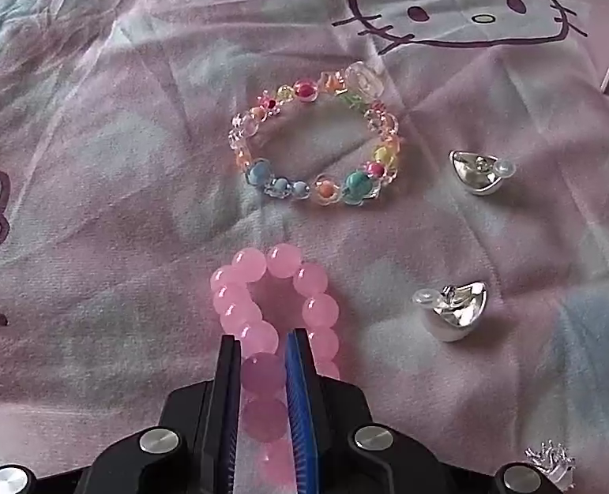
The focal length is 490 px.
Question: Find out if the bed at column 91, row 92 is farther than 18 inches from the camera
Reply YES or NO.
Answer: NO

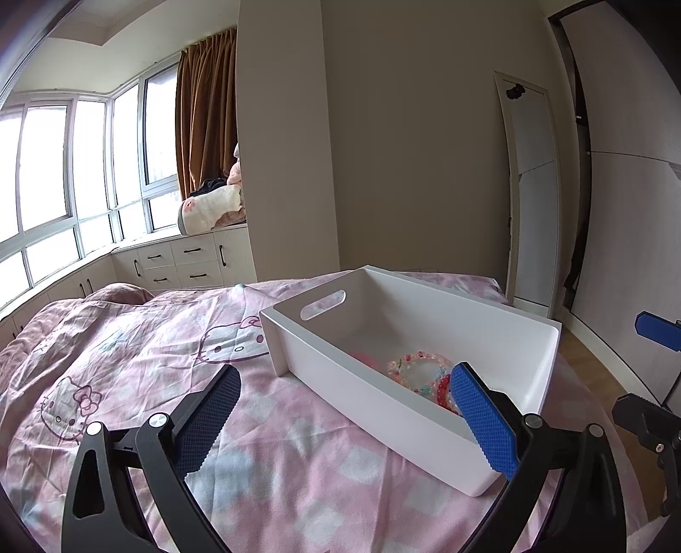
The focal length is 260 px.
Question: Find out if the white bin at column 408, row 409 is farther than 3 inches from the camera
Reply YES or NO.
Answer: YES

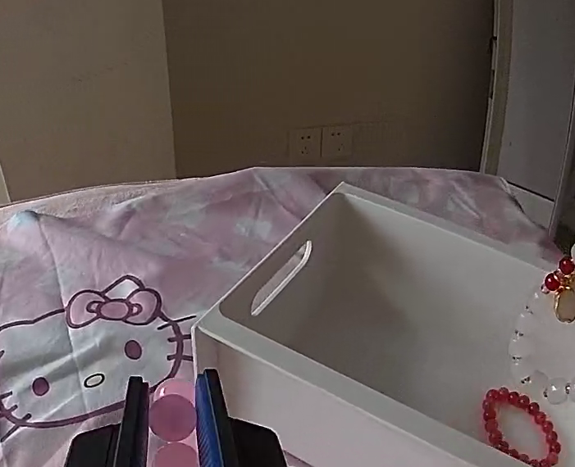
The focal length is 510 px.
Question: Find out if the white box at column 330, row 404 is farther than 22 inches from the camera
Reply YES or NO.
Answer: NO

